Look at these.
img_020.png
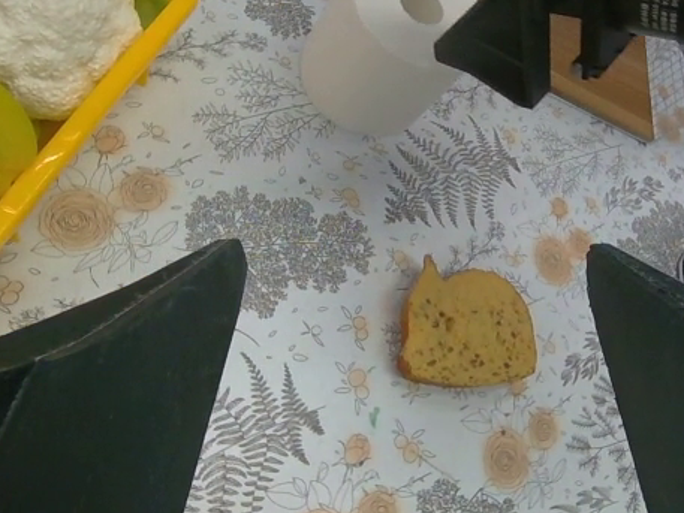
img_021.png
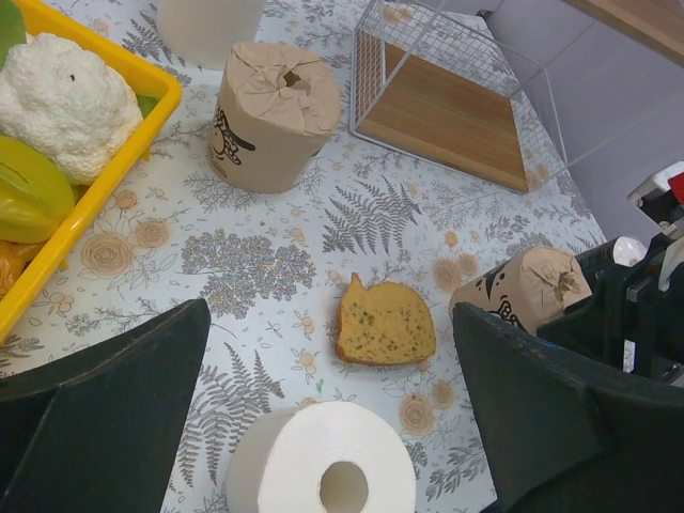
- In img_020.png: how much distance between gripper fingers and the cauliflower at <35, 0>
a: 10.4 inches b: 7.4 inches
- a
